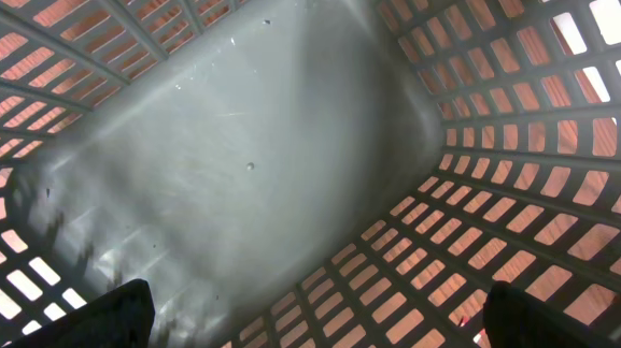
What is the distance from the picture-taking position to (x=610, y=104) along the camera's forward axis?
18.0 cm

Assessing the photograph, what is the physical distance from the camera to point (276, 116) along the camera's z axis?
1.077 feet

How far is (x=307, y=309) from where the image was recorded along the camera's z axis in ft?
0.963

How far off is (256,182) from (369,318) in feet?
0.527

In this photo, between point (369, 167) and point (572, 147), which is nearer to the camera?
point (572, 147)

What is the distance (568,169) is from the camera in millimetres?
222

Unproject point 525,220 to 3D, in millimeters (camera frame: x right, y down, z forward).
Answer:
(142, 31, 227)

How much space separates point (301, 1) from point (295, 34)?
0.100 ft

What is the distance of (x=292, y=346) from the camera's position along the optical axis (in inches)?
10.37

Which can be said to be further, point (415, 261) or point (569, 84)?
point (415, 261)

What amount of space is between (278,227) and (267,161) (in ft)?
0.212

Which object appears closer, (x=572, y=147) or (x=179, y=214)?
(x=572, y=147)

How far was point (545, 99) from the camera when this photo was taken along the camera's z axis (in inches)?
8.48

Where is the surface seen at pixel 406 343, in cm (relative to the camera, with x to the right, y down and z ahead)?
(5.5, 9.7, 19.7)

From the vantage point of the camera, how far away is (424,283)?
239 millimetres

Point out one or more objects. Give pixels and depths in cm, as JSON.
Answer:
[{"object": "grey plastic lattice basket", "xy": [507, 198], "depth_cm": 25.5}]

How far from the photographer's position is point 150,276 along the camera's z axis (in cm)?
32.5

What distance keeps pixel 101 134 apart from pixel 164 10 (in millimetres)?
138
